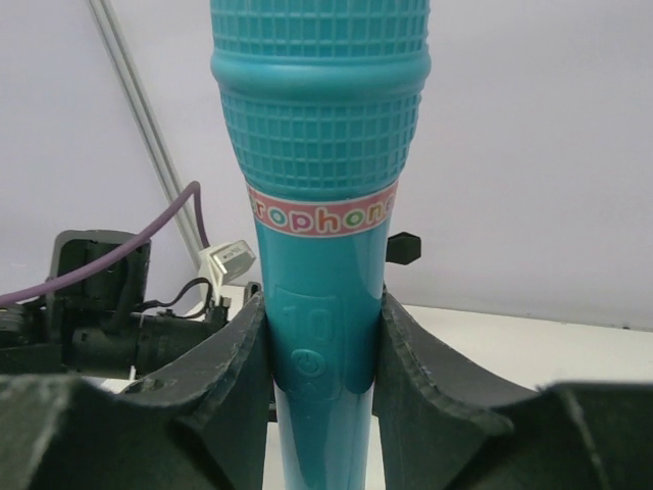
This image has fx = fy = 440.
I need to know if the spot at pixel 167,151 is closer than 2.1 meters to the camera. Yes
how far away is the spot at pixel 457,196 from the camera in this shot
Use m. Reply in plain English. The distance from the camera to the spot at pixel 457,196 is 0.659 meters.
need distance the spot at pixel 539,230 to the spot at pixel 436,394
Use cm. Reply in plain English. The vector from the spot at pixel 539,230 to the spot at pixel 436,394 has a length of 62.6 centimeters.
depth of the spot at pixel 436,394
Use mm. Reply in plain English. Along the camera's viewing axis, the spot at pixel 436,394 is 67 millimeters out.
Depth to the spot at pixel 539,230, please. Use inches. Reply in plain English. The estimated depth of the spot at pixel 539,230 from the camera is 24.5 inches.
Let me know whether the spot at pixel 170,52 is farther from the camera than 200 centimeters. No
